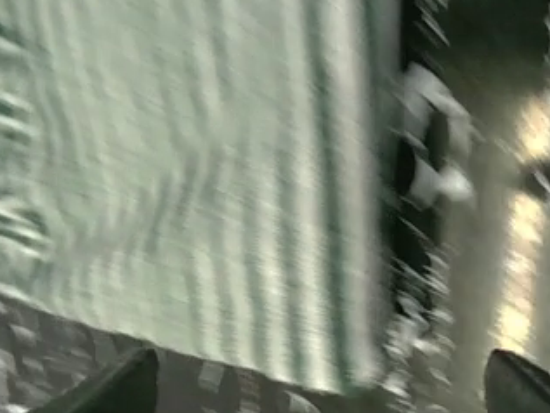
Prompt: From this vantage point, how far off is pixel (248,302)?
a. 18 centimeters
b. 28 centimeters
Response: b

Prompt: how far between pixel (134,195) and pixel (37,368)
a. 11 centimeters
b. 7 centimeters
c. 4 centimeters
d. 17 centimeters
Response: d

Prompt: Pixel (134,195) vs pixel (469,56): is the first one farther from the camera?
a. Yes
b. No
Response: a

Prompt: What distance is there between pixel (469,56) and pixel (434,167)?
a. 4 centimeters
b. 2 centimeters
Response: a

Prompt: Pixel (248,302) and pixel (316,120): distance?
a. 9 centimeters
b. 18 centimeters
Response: a

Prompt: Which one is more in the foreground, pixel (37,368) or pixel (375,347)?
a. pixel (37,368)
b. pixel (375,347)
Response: b

